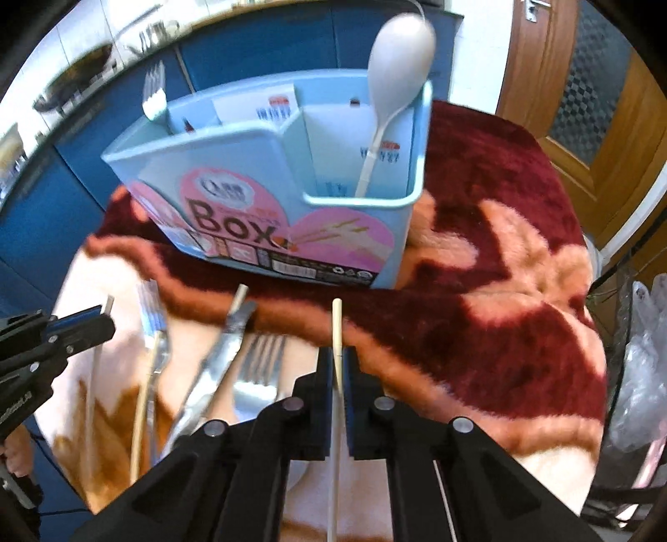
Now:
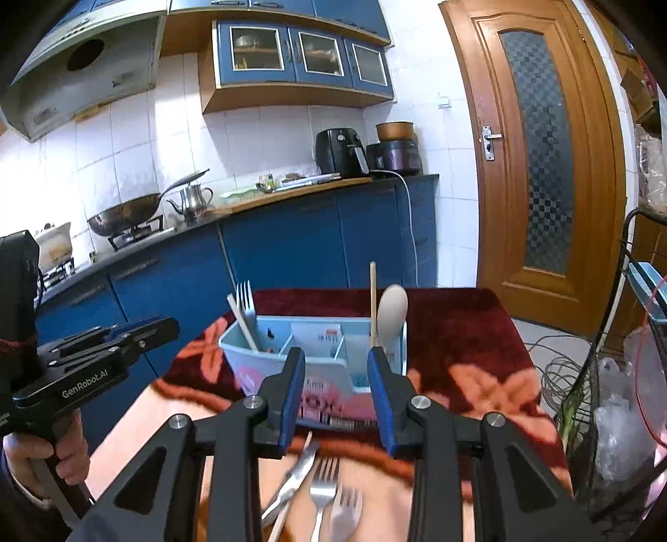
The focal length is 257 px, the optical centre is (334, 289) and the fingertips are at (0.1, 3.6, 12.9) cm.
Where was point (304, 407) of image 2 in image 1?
[228, 240]
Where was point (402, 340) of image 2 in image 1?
[417, 118]
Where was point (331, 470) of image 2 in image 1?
[270, 359]
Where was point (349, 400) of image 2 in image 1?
[300, 222]
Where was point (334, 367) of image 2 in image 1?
[253, 139]
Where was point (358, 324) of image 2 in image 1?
[329, 83]
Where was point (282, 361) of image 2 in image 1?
[166, 147]
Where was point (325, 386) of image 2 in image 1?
[247, 193]
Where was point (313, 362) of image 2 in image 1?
[214, 134]
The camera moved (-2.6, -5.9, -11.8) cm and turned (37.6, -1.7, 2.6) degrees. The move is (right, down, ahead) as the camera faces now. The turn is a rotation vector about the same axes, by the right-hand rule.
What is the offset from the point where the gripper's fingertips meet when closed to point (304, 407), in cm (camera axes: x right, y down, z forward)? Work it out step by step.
In image 1: (228, 240)
Lens distortion: small
With the camera's turn undone = (228, 240) rotated by (-37.6, 1.7, -2.6) degrees = (228, 424)
Parallax in x = 228 − 304 = -76 px
Pixels from centre = 228 − 334 = -106 px
Depth = (focal length × move right − pixels from centre × move ahead) ÷ parallax = (257 × (-2.6) − (-106) × (-11.8)) ÷ (-76) = (-668.2 − 1250.8) ÷ (-76) = -1919 ÷ (-76) = 25.2 cm
Right of the camera ≈ -3.2 cm
Down from the camera ≈ 12.6 cm
From the fingertips = (right, down, depth) − fingertips = (-3.2, 12.6, 25.2) − (0.1, 3.6, 12.9) = (-3.3, 9.0, 12.3) cm
Between the fingers? no
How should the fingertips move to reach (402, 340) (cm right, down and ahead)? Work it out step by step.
In image 1: (417, 118)
Lens distortion: too large to triangulate
Depth by eye ≈ 23.8 cm
Right of the camera ≈ 6.5 cm
Down from the camera ≈ 4.9 cm
From the fingertips = (right, down, depth) − fingertips = (6.5, 4.9, 23.8) − (0.1, 3.6, 12.9) = (6.4, 1.3, 10.9) cm
Between the fingers? no
